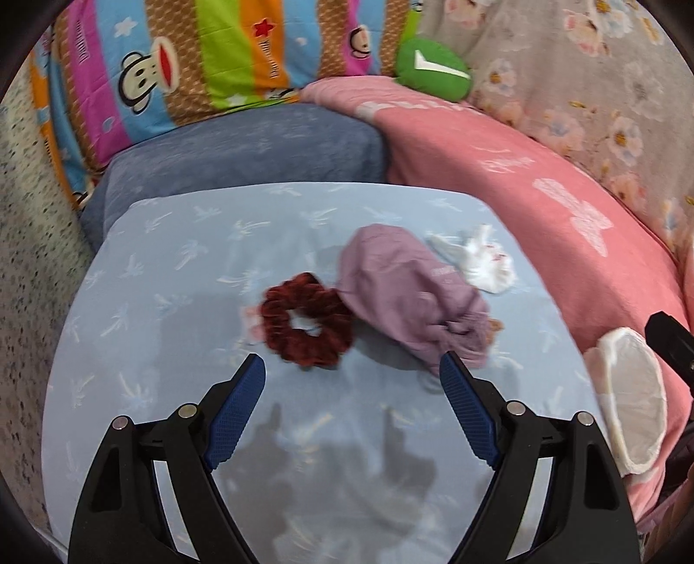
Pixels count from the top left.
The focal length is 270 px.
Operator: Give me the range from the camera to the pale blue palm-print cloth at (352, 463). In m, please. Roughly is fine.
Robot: 0.17 m
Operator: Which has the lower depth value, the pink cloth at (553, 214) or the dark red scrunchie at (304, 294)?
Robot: The dark red scrunchie
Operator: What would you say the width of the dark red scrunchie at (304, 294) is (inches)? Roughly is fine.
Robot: 3 in
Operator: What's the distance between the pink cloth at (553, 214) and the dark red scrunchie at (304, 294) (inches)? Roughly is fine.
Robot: 18 in
